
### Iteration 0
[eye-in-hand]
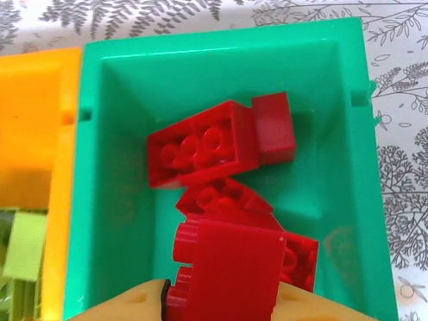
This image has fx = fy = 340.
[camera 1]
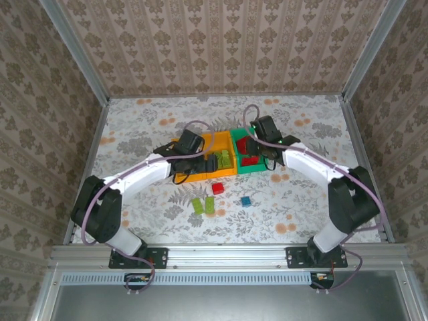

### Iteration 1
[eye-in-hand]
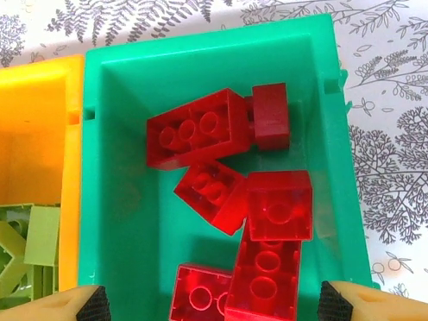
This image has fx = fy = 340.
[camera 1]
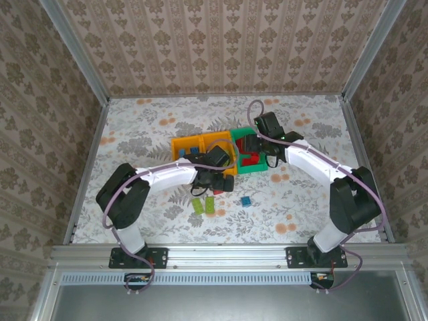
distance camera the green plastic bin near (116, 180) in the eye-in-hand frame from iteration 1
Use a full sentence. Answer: The green plastic bin near (116, 180) in the eye-in-hand frame from iteration 1 is at a depth of 167 mm.
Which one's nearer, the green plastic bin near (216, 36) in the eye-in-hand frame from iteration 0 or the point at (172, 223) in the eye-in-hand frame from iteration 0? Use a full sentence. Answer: Between the green plastic bin near (216, 36) in the eye-in-hand frame from iteration 0 and the point at (172, 223) in the eye-in-hand frame from iteration 0, the one more in the foreground is the green plastic bin near (216, 36) in the eye-in-hand frame from iteration 0.
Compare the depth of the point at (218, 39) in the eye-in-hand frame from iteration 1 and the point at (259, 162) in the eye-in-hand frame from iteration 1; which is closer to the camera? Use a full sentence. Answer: When the point at (218, 39) in the eye-in-hand frame from iteration 1 and the point at (259, 162) in the eye-in-hand frame from iteration 1 are compared by distance to the camera, the closer is the point at (218, 39) in the eye-in-hand frame from iteration 1.
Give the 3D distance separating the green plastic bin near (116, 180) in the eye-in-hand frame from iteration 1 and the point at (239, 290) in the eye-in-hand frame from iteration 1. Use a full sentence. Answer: Measured point to point, the green plastic bin near (116, 180) in the eye-in-hand frame from iteration 1 and the point at (239, 290) in the eye-in-hand frame from iteration 1 are 80 mm apart.
